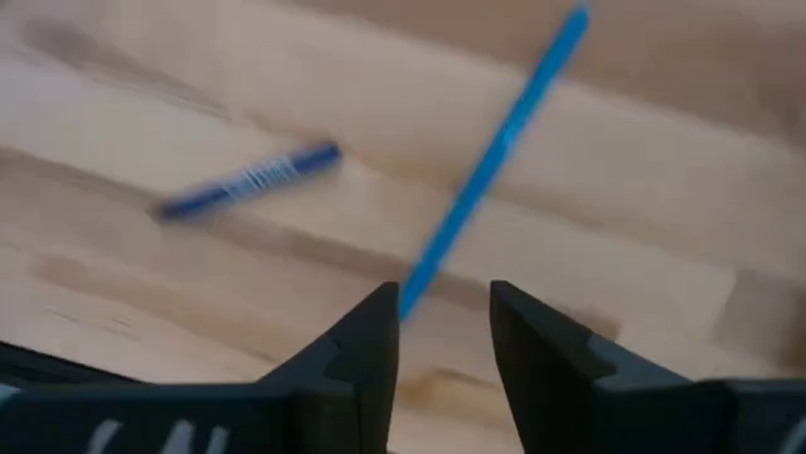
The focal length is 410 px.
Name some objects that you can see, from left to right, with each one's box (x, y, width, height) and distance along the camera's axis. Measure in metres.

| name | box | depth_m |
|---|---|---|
| blue stick | [156, 144, 185, 77] | 0.178 |
| blue stick | [398, 6, 190, 316] | 0.161 |

